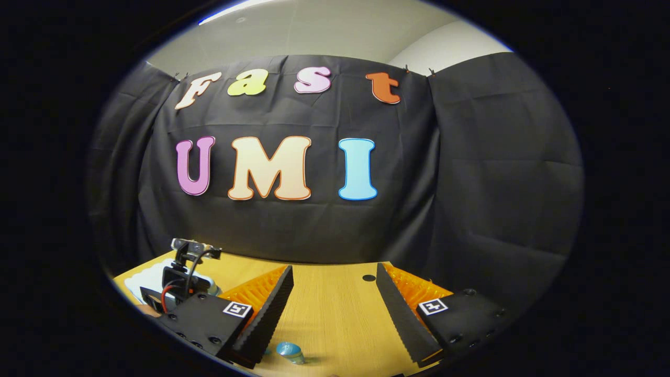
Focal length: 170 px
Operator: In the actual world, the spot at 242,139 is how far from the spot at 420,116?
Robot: The distance separating the spot at 242,139 and the spot at 420,116 is roughly 96.9 centimeters.
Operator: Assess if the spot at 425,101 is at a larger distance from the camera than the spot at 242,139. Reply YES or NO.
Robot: YES
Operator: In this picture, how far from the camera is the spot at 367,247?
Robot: The distance between the camera and the spot at 367,247 comes out to 76.9 centimeters.
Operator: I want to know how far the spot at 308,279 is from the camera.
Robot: Measured from the camera, the spot at 308,279 is 59.0 centimeters away.
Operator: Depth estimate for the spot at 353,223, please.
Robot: From where the picture was taken, the spot at 353,223 is about 73.9 centimeters away.
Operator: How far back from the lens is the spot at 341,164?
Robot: The estimated depth of the spot at 341,164 from the camera is 73.4 centimeters.
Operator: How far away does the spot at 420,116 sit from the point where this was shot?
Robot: The distance between the lens and the spot at 420,116 is 80.8 centimeters.
